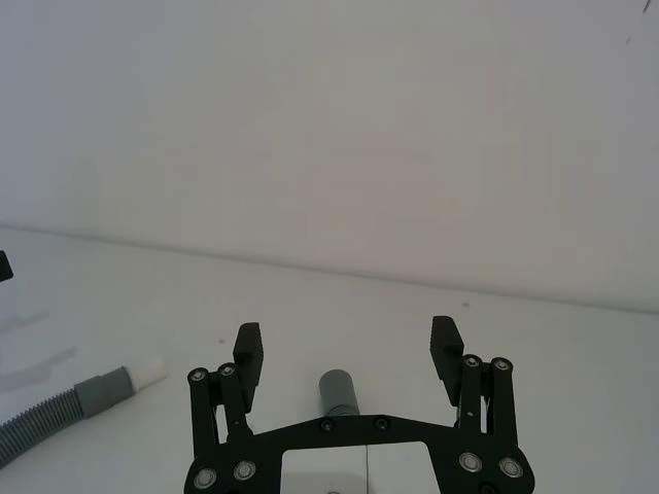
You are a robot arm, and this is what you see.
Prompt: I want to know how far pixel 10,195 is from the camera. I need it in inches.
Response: 23.0 in

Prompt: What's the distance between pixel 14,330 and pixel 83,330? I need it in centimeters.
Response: 6.7 cm

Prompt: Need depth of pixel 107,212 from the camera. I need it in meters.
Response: 0.569 m

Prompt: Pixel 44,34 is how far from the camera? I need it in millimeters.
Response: 461 mm

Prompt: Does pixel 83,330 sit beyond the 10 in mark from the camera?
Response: yes

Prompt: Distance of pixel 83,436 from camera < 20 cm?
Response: no

